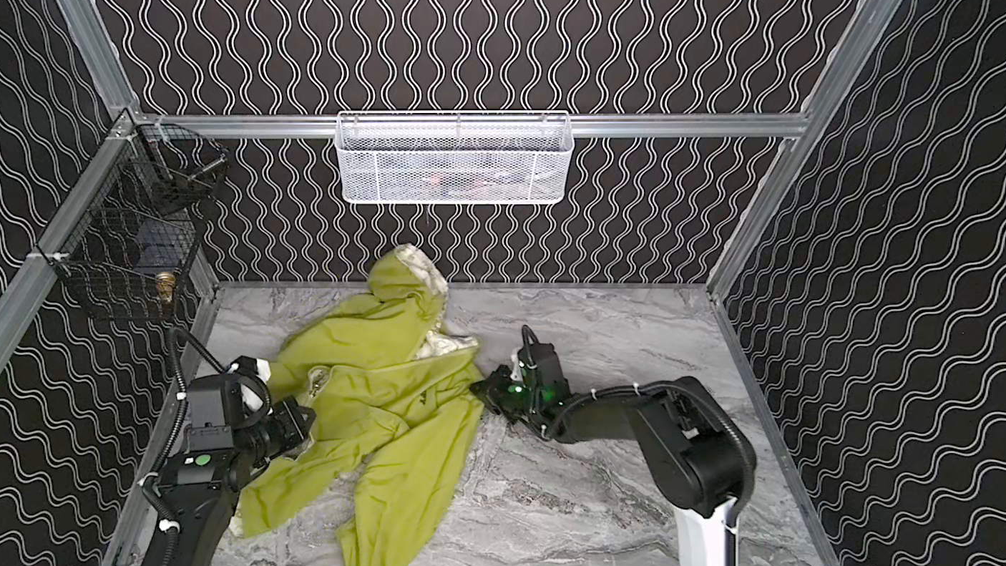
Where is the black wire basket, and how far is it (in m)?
(128, 240), 0.949 m
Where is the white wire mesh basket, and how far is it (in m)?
(519, 164), 0.960 m
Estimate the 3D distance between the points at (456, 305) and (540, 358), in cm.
39.5
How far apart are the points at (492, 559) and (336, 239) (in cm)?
72.3
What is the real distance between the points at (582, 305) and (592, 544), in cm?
53.1
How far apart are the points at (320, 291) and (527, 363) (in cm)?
58.5
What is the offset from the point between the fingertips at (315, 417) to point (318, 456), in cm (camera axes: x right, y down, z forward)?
-1.7, 8.0, 9.4
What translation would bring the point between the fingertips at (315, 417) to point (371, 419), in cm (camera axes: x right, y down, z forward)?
7.3, 1.9, 11.2
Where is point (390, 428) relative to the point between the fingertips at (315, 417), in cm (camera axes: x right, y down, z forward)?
10.6, 3.4, 11.0
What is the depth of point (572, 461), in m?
0.954
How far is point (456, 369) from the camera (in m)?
1.011
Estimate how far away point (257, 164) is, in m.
1.038
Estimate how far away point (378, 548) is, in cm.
81.7
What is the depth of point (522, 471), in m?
0.947
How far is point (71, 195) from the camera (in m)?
0.794
